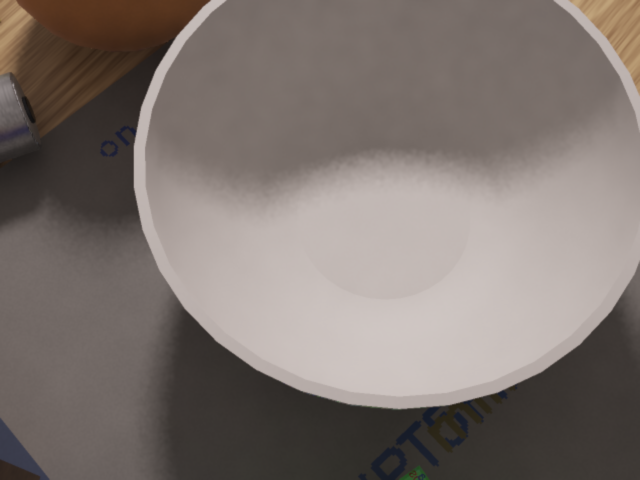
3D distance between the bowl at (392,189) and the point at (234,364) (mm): 75
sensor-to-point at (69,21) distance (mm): 280
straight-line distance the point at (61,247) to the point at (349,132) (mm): 100
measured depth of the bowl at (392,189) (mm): 298
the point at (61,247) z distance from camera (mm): 296
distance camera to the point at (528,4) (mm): 275
